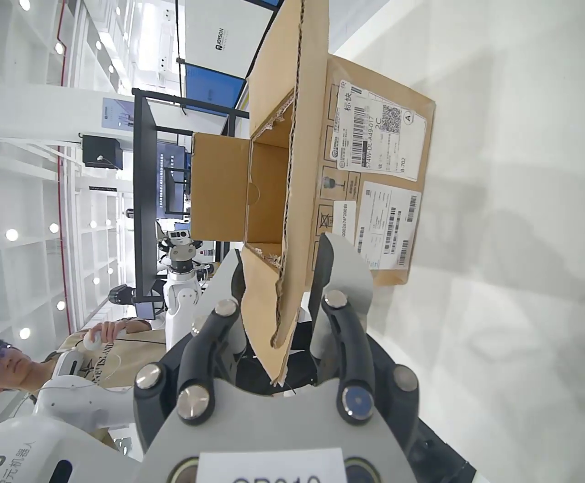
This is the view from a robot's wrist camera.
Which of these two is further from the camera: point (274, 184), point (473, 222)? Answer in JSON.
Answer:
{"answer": "point (274, 184)"}
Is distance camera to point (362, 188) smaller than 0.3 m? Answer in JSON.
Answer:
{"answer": true}
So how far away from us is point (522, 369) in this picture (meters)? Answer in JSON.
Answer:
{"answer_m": 0.180}
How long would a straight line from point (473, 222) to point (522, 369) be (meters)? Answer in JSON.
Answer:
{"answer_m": 0.141}
